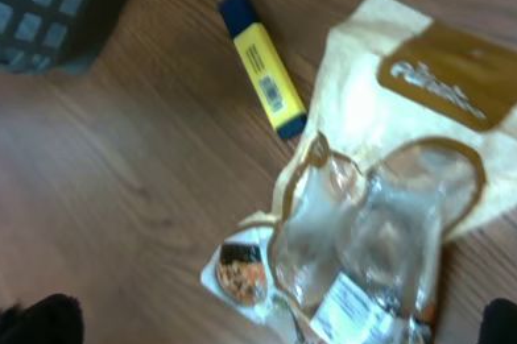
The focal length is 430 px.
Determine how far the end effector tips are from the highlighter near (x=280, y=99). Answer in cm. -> 20.5 cm.
